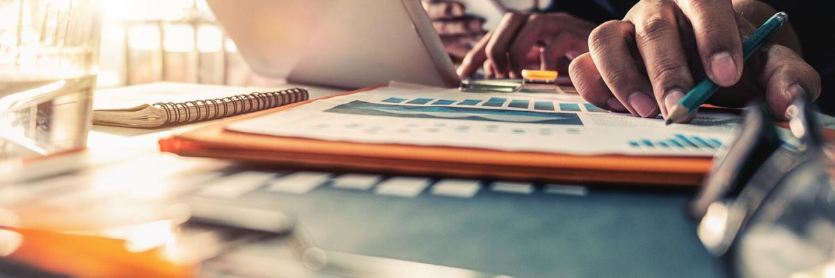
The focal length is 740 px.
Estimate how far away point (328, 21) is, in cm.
68.0
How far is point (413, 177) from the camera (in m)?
0.32
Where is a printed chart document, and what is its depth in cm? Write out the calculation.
Location: (494, 124)
Edge pixels: (231, 124), (732, 133)
Size in the image = √((732 - 231)² + (133 - 124)²) = 501 px
Real size ≈ 28.0 cm
Distance = focal length × real size / size in the image = 740 × 28.0 / 501 = 41.4 cm
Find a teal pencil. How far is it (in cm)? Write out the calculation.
Location: (712, 87)
Edge pixels: (666, 124), (785, 13)
Size in the image = √((785 - 666)² + (124 - 13)²) = 163 px
Real size ≈ 9.9 cm
Distance = focal length × real size / size in the image = 740 × 9.9 / 163 = 44.9 cm
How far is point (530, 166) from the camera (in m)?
0.31
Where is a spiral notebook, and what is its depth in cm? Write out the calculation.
Location: (184, 103)
Edge pixels: (94, 109), (306, 96)
Size in the image = √((306 - 94)² + (109 - 96)²) = 212 px
Real size ≈ 15.3 cm
Distance = focal length × real size / size in the image = 740 × 15.3 / 212 = 53.4 cm
